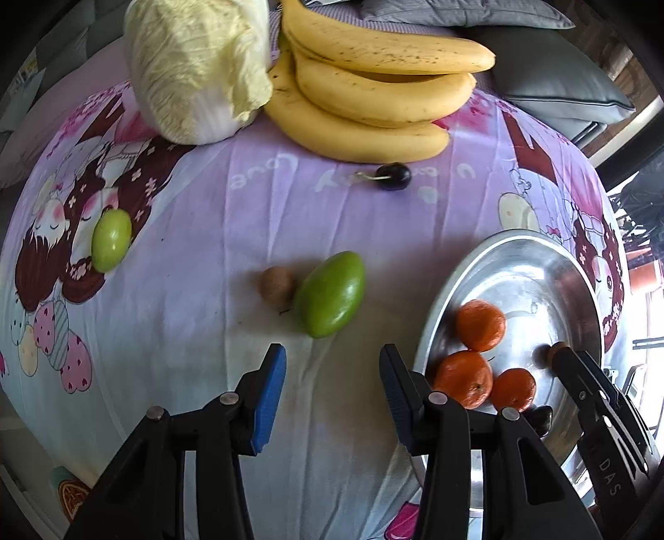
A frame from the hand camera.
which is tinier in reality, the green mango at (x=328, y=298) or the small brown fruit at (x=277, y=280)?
The small brown fruit
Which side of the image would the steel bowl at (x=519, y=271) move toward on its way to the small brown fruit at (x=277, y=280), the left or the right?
Left
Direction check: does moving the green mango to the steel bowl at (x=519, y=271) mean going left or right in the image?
Right
